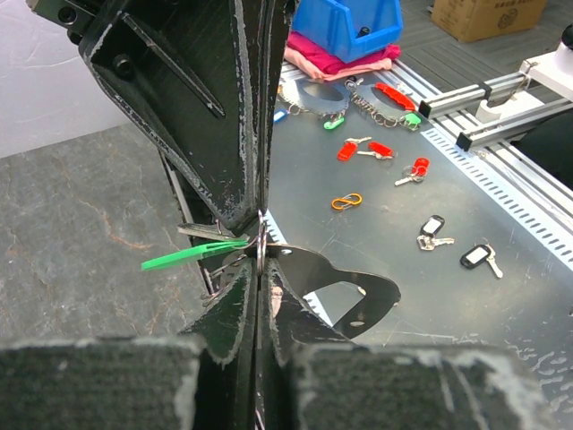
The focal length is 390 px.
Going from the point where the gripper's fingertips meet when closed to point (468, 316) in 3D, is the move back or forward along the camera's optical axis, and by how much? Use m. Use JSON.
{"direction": "forward", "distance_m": 0.354}

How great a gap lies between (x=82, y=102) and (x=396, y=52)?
2.311ft

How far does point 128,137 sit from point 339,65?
0.48m

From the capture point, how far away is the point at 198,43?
12.7 centimetres

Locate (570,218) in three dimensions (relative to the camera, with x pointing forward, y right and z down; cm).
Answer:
(60.8, 43.0, 0.5)

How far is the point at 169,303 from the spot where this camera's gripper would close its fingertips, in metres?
0.41

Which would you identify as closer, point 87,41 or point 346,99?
point 87,41

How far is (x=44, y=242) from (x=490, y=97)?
2.835 ft

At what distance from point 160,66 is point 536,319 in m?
0.54

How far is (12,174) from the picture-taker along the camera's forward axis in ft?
2.27

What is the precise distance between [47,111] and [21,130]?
2.68 inches

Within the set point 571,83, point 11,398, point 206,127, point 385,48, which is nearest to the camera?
point 11,398

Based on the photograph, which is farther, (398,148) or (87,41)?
(398,148)

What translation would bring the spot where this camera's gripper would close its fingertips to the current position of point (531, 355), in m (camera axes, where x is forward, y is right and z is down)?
(0.321, 0.299, 0.146)

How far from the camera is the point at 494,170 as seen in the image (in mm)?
681

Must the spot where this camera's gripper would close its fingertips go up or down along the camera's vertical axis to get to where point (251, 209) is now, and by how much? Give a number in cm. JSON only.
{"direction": "up", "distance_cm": 2.1}

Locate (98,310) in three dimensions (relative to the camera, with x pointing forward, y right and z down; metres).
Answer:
(0.509, -0.256, 0.130)

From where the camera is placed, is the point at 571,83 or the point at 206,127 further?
the point at 571,83

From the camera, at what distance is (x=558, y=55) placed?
0.78 metres

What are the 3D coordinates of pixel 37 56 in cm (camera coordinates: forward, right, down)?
(67.4, -45.4, -28.8)

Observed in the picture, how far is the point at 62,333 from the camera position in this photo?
48.7 cm

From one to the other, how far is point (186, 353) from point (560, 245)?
67.6 cm

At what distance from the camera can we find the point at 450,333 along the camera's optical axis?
1.598 ft

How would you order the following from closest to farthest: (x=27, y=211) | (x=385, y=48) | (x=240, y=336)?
(x=240, y=336) → (x=27, y=211) → (x=385, y=48)

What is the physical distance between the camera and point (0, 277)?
21.38 inches

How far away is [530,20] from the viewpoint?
2725 mm

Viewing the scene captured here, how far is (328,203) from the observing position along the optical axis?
634mm
